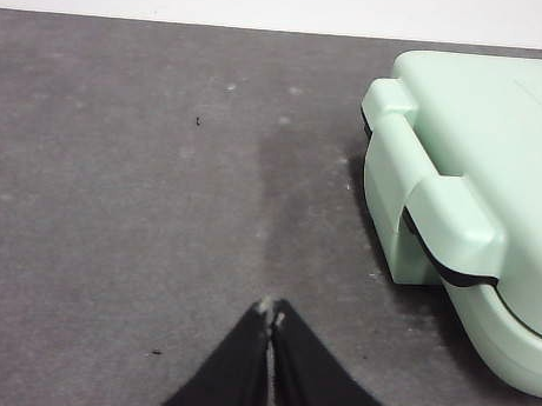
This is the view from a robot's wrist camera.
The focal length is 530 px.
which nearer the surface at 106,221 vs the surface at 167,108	the surface at 106,221
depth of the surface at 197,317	27.7 centimetres
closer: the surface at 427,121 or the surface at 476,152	the surface at 476,152
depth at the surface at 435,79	33.8 centimetres
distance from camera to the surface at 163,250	31.6 centimetres
